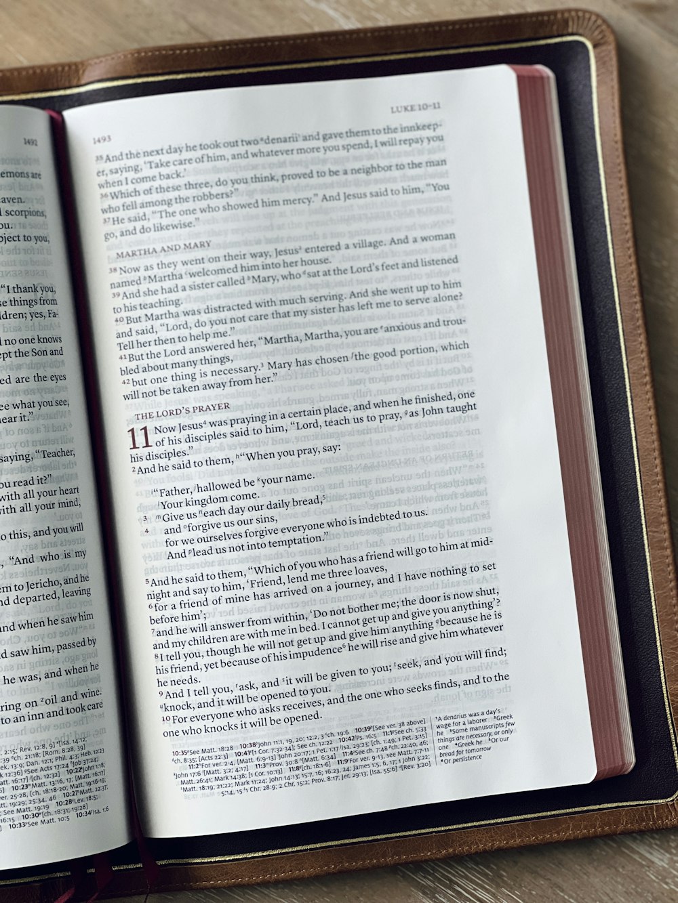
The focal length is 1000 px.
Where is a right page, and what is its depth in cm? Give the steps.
Pixel: (331, 446)
Edge pixels: (287, 89), (374, 809)
Apparent span = sqrt((374 - 287)**2 + (809 - 89)**2) = 725 px
Physical span ~ 20.5 cm
Distance from the camera = focal length * physical span / apparent span = 1000 * 20.5 / 725 = 28.3 cm
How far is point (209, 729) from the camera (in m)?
0.278
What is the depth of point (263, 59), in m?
0.290
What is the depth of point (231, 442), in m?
0.279
